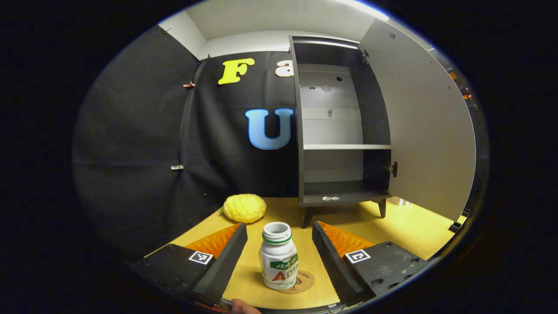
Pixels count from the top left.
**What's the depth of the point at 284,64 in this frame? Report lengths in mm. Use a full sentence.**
The point at 284,64 is at a depth of 882mm.

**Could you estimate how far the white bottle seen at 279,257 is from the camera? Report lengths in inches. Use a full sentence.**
Looking through the camera, the white bottle seen at 279,257 is about 6.3in away.

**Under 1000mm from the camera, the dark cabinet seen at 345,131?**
Yes.

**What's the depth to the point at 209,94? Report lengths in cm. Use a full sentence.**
In this image, the depth of the point at 209,94 is roughly 86.9cm.

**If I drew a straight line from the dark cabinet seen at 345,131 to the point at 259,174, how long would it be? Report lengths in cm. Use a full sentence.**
A string stretched from the dark cabinet seen at 345,131 to the point at 259,174 would measure 59.2cm.

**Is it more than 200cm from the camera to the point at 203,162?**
No.

